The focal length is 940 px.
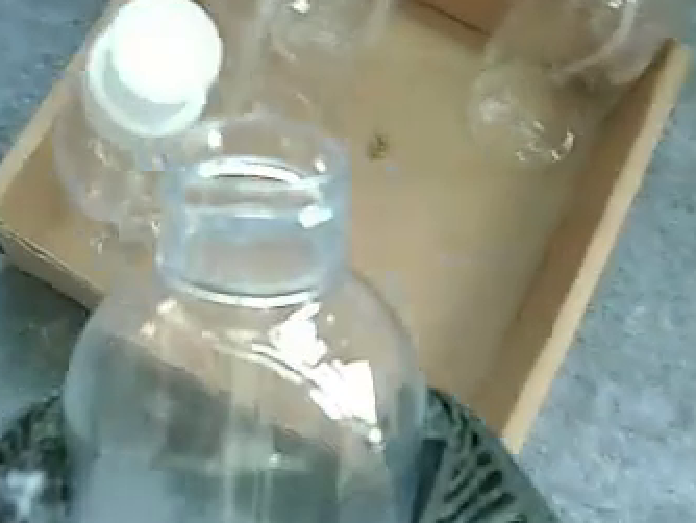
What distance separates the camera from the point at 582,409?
28.8 cm

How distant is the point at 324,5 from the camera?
22.4 centimetres

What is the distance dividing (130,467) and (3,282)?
0.603 feet

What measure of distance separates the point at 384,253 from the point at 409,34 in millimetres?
79

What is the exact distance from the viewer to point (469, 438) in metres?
0.116

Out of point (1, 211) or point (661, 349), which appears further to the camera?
point (661, 349)

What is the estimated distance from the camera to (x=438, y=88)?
314 mm

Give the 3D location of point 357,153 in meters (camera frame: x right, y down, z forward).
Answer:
(0.003, -0.035, 0.303)

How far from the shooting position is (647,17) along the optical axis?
242mm

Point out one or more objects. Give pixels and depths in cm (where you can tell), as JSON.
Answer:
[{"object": "box", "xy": [607, 228], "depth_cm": 26.1}, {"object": "clear bottle", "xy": [242, 384]}]

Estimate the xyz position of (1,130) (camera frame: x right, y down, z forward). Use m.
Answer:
(-0.110, -0.042, 0.289)

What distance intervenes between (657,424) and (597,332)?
31mm

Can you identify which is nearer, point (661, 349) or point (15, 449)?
point (15, 449)

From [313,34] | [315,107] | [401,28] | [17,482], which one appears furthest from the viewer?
[401,28]

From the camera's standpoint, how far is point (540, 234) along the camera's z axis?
0.992 feet

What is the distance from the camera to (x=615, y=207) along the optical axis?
0.865ft

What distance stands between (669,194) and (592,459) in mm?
91

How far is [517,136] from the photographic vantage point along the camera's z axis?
1.022 feet
